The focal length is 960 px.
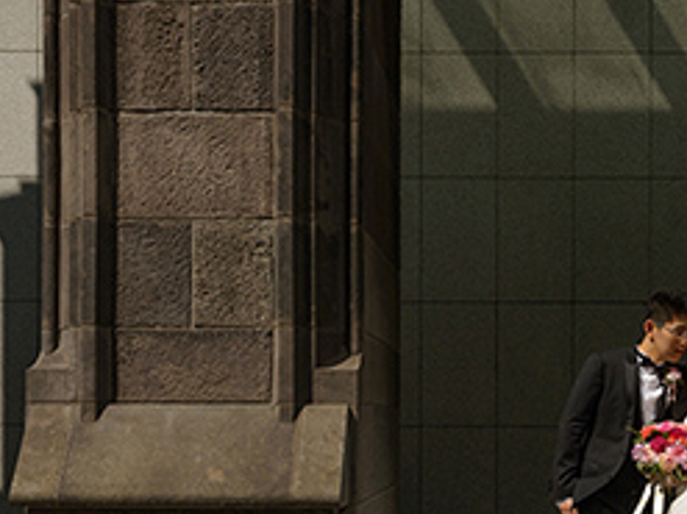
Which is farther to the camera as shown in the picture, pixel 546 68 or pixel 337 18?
pixel 546 68

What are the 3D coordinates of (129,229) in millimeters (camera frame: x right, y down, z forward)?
(-1029, -123, 4902)

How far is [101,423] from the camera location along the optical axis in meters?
4.76

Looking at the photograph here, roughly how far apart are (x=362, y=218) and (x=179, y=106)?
104 centimetres

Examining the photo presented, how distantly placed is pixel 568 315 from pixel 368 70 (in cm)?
509

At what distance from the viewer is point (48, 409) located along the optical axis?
15.8 feet

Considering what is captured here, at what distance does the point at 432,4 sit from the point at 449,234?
2.35 meters

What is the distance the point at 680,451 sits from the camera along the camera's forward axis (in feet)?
14.8

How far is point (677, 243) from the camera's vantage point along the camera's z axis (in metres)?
9.42

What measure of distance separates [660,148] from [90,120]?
6.44 meters

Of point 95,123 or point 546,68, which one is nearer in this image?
point 95,123

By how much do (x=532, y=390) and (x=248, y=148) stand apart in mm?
5521

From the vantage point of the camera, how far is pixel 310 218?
4.82 meters

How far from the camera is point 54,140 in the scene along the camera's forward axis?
16.5ft

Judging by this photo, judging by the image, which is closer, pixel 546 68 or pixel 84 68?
pixel 84 68

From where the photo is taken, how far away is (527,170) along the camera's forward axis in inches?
384

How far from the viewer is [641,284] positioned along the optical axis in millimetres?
9435

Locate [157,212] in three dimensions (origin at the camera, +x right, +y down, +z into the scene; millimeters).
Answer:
(-893, -205, 4892)

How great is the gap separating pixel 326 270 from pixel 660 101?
6.00m

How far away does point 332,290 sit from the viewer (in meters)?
4.87

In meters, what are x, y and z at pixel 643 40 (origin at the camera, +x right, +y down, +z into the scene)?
(3.05, -2.19, 9.65)
